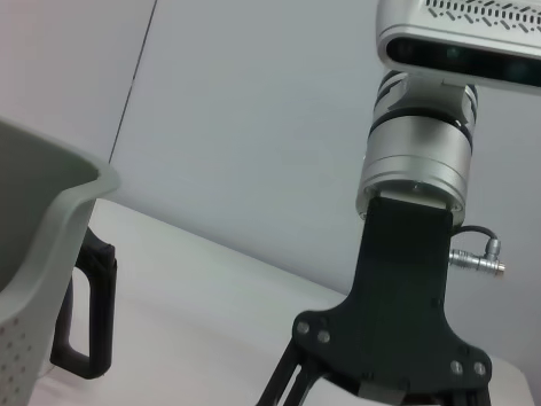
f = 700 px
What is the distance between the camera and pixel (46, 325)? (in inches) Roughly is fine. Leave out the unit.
12
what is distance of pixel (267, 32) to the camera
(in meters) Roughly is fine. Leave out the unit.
0.88
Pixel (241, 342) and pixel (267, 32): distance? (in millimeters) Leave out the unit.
413
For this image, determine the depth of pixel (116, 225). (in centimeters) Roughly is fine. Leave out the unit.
86
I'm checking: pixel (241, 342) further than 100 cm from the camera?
No.
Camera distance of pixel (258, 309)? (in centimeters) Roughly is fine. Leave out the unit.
75
